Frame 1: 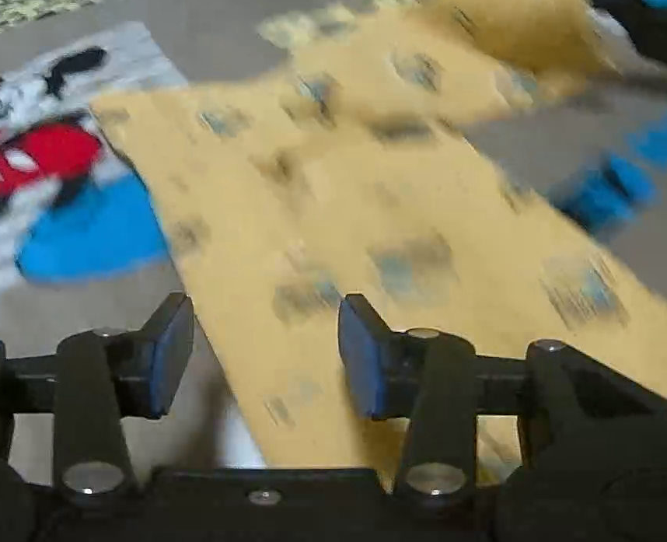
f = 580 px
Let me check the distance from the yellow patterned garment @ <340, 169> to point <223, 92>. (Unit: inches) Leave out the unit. 4.9
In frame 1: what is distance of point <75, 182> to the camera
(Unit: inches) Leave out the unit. 11.8
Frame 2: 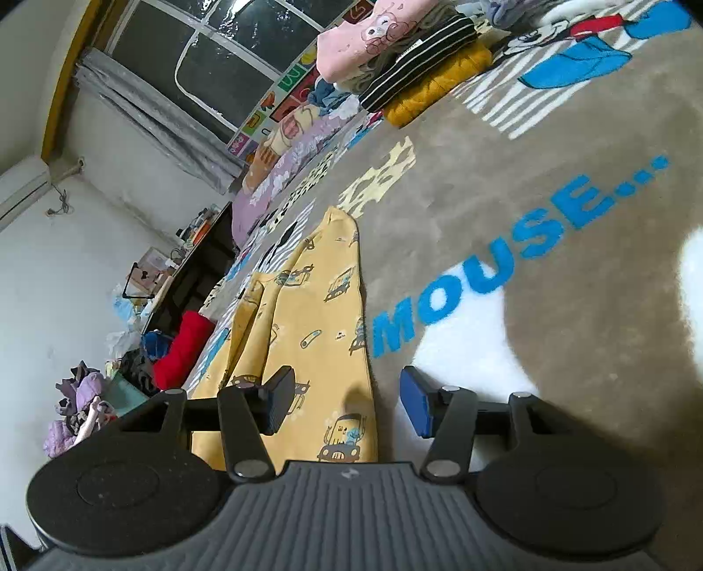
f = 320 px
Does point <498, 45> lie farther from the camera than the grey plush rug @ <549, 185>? Yes
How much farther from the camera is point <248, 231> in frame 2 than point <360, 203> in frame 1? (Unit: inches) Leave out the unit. 50.6
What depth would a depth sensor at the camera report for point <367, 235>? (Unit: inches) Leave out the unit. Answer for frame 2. 11.3
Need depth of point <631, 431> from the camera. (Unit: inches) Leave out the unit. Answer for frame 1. 2.8
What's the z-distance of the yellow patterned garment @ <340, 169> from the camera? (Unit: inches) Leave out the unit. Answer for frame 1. 10.6
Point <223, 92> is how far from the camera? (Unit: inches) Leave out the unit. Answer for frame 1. 13.7
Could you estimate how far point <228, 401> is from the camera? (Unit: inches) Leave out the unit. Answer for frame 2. 3.4
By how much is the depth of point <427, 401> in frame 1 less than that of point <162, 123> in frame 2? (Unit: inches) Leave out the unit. 55.8
